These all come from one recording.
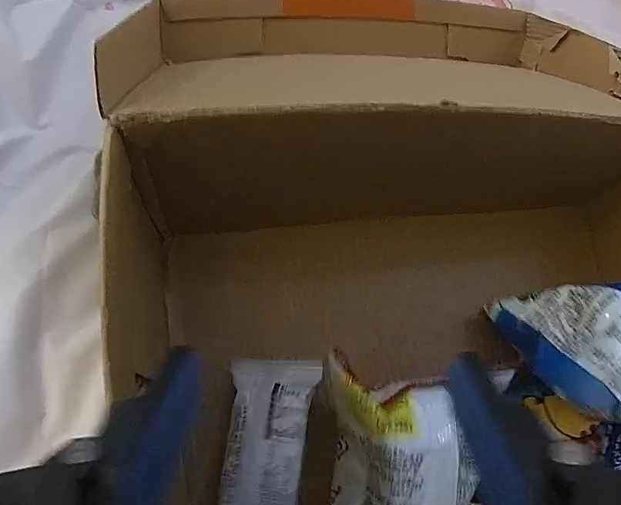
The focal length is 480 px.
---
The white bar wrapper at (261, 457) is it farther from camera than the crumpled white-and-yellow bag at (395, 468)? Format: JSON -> {"value": true}
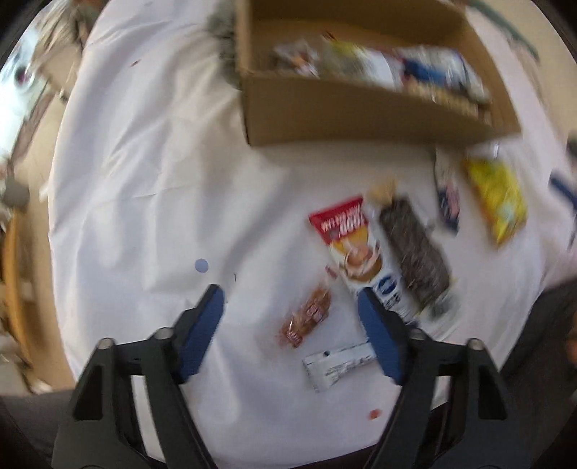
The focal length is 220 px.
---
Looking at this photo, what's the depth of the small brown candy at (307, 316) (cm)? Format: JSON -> {"value_cm": 14.7}
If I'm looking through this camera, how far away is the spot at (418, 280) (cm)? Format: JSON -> {"value_cm": 15.3}
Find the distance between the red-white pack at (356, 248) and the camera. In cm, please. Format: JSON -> {"value_cm": 14.9}
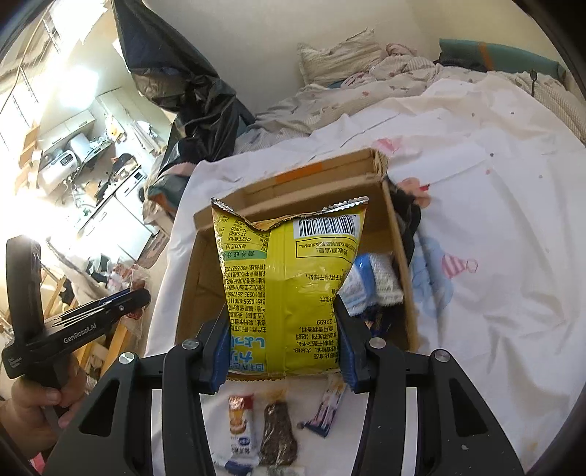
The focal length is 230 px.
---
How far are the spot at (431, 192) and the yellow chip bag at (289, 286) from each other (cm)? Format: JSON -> {"value_cm": 35.3}
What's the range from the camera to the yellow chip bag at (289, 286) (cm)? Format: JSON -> {"value_cm": 9.1}
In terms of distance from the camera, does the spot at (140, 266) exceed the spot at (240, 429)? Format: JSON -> {"value": true}
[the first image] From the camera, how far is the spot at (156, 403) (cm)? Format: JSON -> {"value_cm": 9.2}
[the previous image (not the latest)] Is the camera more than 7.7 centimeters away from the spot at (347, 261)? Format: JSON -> {"value": true}
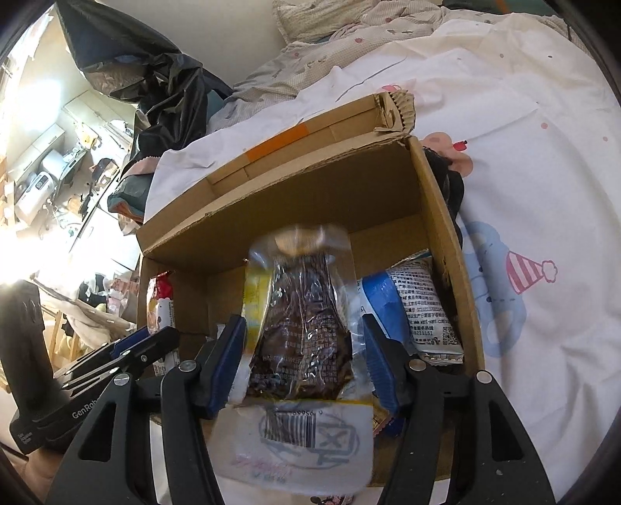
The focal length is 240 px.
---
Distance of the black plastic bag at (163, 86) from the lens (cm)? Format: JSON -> {"value_cm": 64.0}
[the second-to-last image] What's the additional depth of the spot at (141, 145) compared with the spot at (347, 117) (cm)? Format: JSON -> {"value_cm": 176.6}
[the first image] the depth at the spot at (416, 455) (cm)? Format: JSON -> {"value_cm": 17.0}
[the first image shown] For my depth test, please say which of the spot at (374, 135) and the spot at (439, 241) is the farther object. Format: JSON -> {"value": "spot at (439, 241)"}
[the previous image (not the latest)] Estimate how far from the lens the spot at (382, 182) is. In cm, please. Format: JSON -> {"value_cm": 22.8}
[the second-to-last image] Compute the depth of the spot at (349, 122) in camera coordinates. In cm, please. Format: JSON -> {"value_cm": 67.2}
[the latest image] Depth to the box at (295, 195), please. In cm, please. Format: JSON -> {"value_cm": 16.4}
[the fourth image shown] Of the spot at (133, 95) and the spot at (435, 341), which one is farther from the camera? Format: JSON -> {"value": "spot at (133, 95)"}
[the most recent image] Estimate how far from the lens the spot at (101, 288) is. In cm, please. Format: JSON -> {"value_cm": 168.6}
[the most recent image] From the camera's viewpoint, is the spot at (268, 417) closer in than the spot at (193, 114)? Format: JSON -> {"value": true}
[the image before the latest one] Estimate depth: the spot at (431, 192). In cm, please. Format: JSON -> {"value_cm": 31.9}
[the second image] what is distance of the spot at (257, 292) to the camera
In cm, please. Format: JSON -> {"value_cm": 14.8}
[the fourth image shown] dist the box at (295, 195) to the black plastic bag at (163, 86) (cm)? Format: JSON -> {"value_cm": 95.8}
